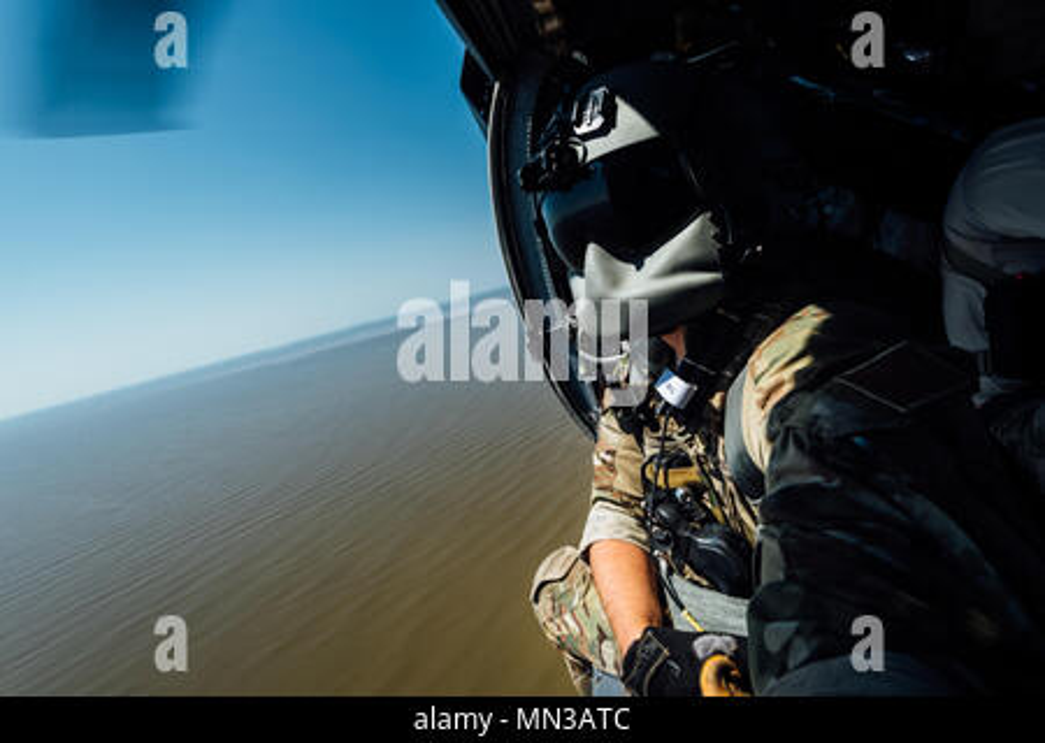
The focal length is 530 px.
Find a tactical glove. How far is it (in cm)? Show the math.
Location: (686, 665)
Opposite edges: (625, 662), (746, 669)
Apparent size = √((746 - 625)² + (669 - 662)²) = 121 px
Real size ≈ 16.0 cm
Depth = focal length × real size / apparent size = 530 × 16.0 / 121 = 70.1 cm
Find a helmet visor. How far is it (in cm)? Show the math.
Location: (623, 205)
Opposite edges: (549, 235), (688, 177)
Apparent size = √((688 - 549)² + (235 - 177)²) = 151 px
Real size ≈ 22.3 cm
Depth = focal length × real size / apparent size = 530 × 22.3 / 151 = 78.3 cm
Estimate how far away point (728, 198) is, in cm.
71.7
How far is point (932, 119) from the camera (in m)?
0.727
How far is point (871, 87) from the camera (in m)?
0.765
